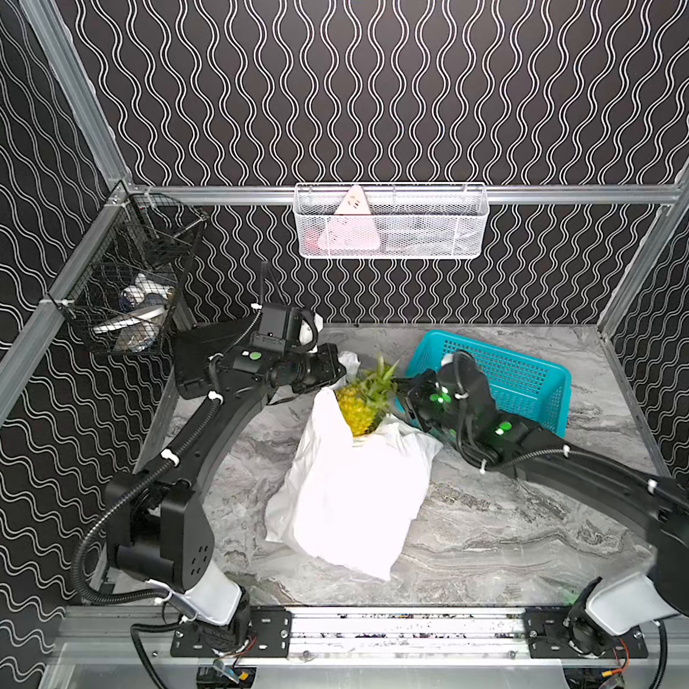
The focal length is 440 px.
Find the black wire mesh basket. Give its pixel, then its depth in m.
(124, 295), 0.858 m
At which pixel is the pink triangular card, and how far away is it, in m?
(351, 225), 0.912 m
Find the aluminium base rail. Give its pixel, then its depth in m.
(340, 634), 0.773 m
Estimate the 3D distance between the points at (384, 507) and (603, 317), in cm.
86.1
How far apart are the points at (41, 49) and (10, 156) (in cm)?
23.0
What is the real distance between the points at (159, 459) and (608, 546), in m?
0.83
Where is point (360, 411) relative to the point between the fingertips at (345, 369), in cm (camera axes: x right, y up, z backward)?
2.8, -7.8, 3.8
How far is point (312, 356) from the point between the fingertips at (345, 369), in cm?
12.2
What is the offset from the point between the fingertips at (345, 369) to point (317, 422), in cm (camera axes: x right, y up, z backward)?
-4.4, -9.3, 8.1
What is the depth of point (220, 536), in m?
0.87
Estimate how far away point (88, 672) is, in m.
0.73
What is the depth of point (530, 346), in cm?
119.1
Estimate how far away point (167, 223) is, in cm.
102.5
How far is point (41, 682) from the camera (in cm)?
72.1
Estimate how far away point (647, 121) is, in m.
0.86
